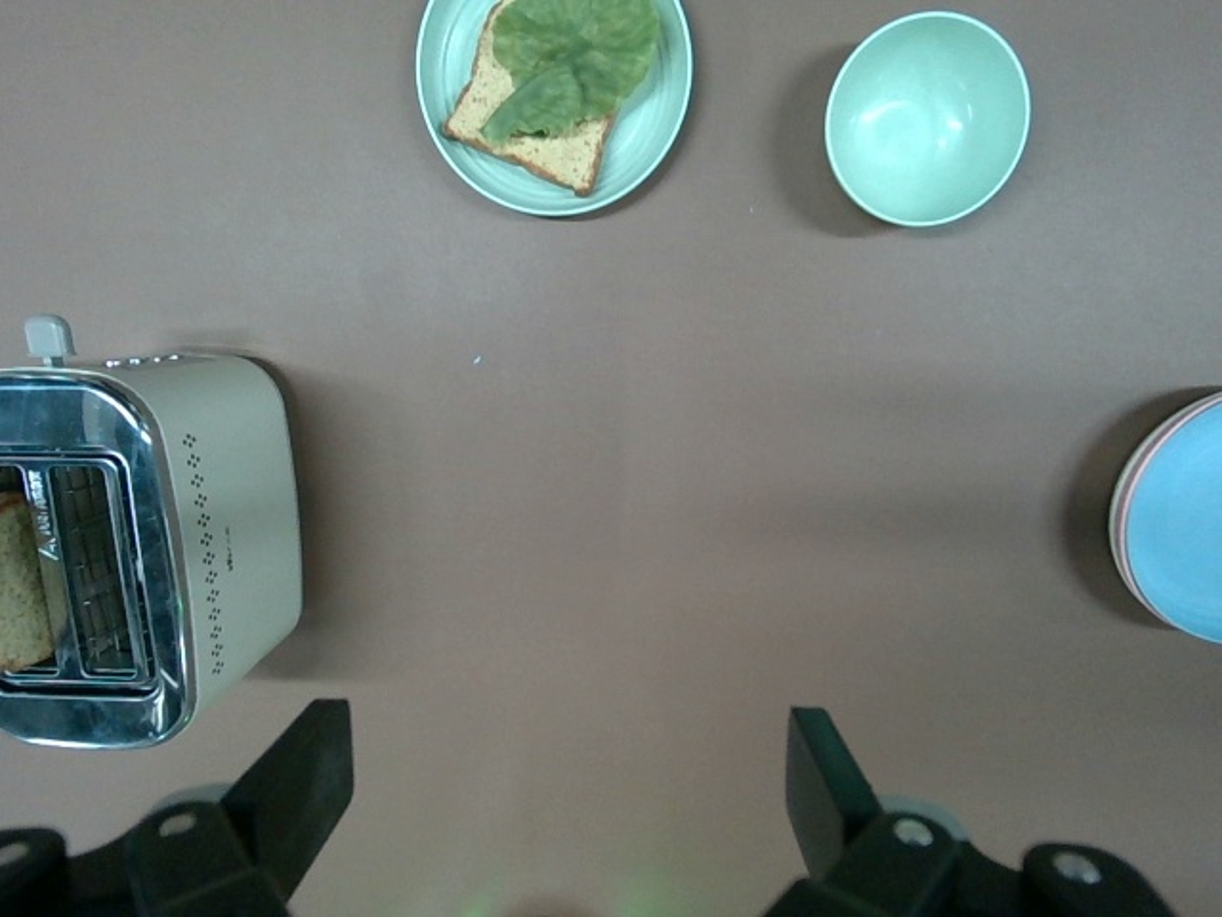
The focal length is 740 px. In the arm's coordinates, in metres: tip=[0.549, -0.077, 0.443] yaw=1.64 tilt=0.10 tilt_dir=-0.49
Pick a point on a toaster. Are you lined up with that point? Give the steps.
Toaster: pixel (146, 467)
Where the gripper would land: (633, 449)
Error right in the picture ≈ -0.287 m
Error up in the picture ≈ 0.019 m (measured parallel to the ground, though from here the point appears below the landing spot)
Picture right, in the arm's axes = (cos(yaw), sin(yaw)) = (cos(1.64), sin(1.64)) = (-0.069, 0.998)
Picture up, in the arm's axes = (-sin(yaw), cos(yaw)) = (-0.998, -0.069)
Move = error right * picture right + error up * picture up = -0.287 * (-0.069, 0.998) + 0.019 * (-0.998, -0.069) = (0.001, -0.288) m
Target = tip + move = (0.549, -0.077) + (0.001, -0.288) = (0.550, -0.365) m
Length of the move = sqrt(0.001^2 + (-0.288)^2) = 0.288 m
Lined up (within 0.02 m)? 0.288 >= 0.02, so no
